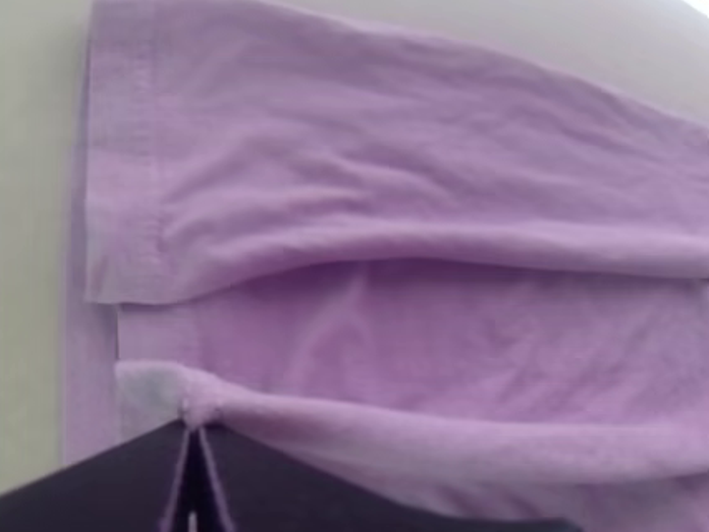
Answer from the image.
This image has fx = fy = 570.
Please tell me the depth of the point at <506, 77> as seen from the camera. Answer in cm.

about 27.3 cm

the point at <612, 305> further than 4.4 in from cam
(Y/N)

Y

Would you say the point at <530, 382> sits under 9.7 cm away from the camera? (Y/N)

N

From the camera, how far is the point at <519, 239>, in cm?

about 23.2 cm

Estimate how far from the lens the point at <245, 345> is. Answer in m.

about 0.181 m

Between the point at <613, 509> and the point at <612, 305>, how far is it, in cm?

about 9.2 cm

